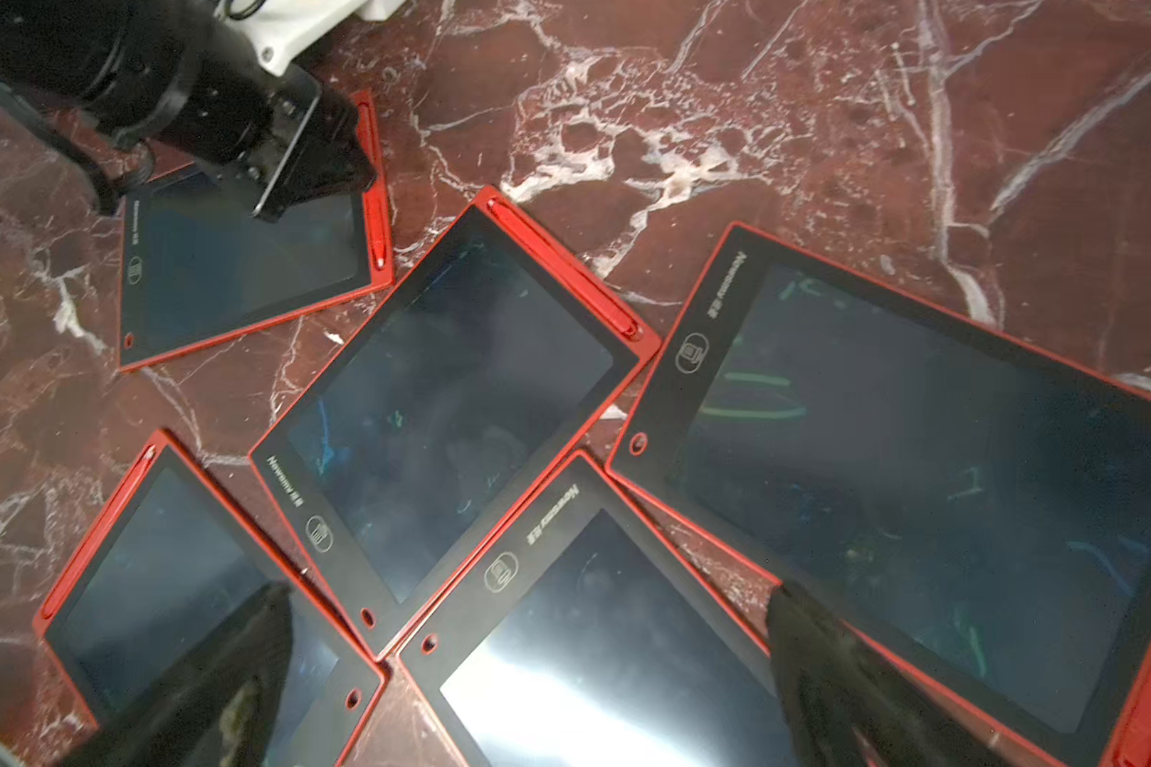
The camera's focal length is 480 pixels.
**how wide would u say the writing tablet at (502, 347) is
Use centimetres.**
~14.1 centimetres.

**Measure the writing tablet at (502, 347) for me, longest side. Use centimetres.**
~22.3 centimetres.

**So how far away from us is the writing tablet at (502, 347) in this picture in centimetres?**
~27.8 centimetres.

